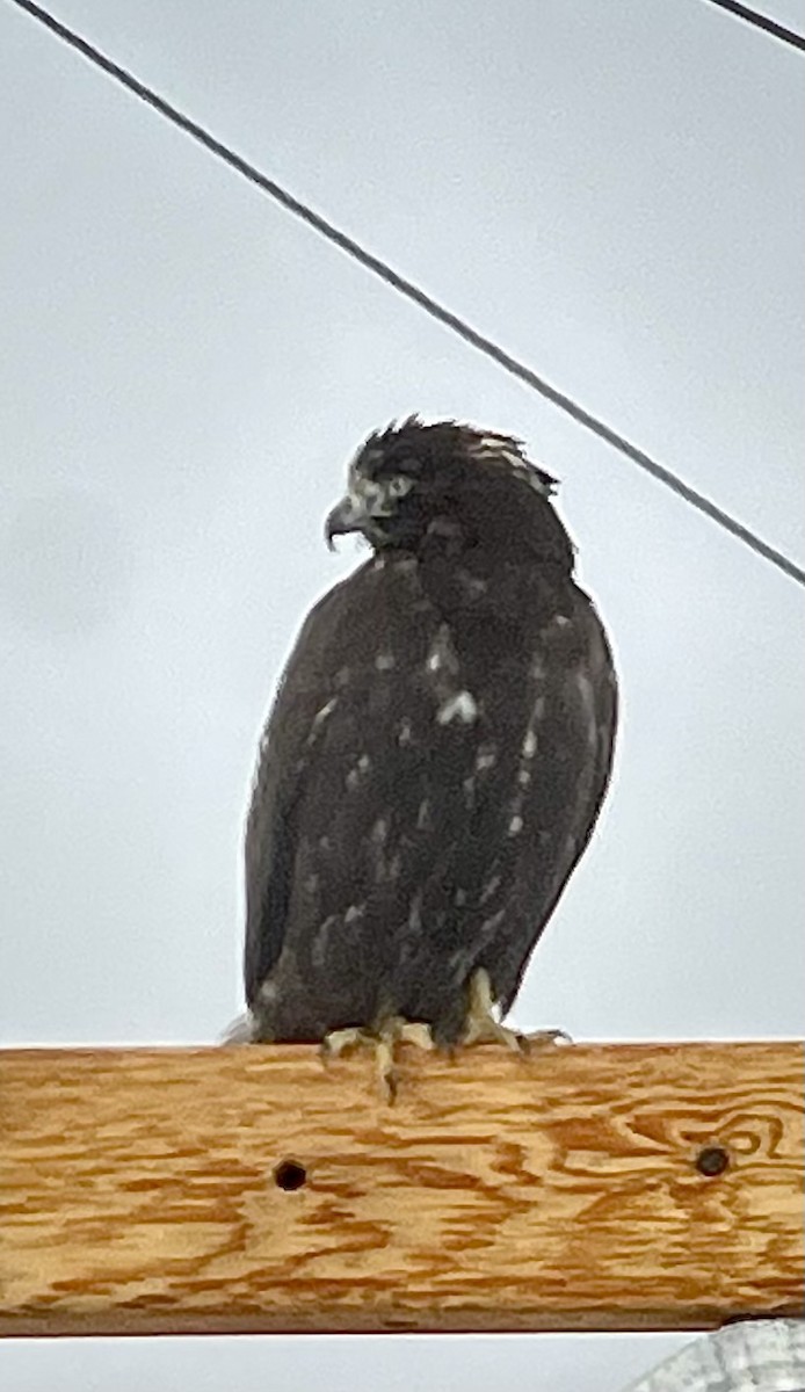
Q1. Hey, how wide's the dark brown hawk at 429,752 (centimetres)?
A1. Looks like 19 centimetres.

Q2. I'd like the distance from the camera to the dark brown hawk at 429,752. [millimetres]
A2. I'd say 1738 millimetres.

